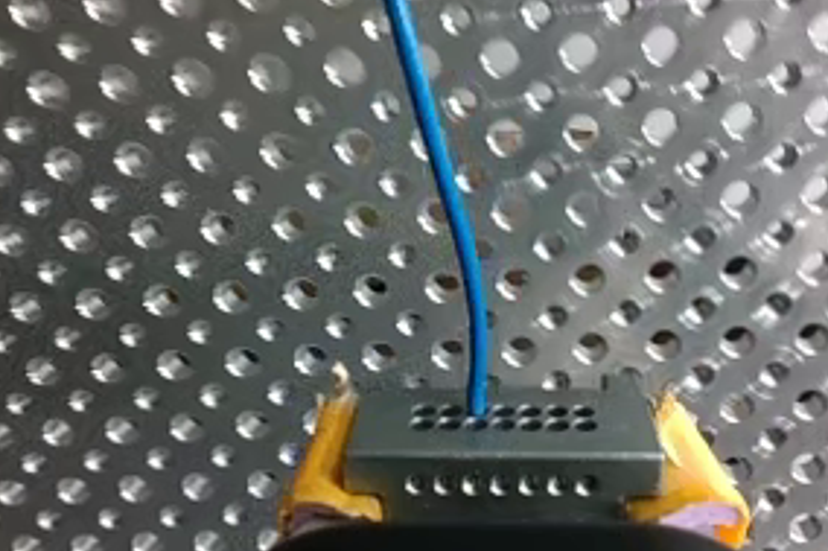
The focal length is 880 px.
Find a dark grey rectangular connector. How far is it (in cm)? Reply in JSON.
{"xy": [549, 462], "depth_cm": 11.2}
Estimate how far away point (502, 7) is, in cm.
21.8
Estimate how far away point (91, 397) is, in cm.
26.3
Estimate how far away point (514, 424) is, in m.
0.12
